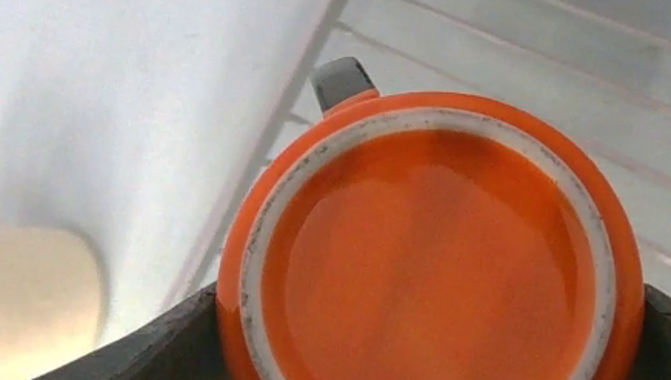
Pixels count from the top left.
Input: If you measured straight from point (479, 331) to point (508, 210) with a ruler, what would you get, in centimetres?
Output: Roughly 2.4cm in a straight line.
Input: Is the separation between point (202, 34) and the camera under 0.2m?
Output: no
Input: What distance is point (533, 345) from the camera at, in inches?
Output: I'd estimate 4.5in.
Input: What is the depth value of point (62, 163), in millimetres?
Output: It's roughly 489mm from the lens.
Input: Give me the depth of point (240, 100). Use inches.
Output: That's 16.0in.
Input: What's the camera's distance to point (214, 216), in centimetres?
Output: Around 40.1cm.
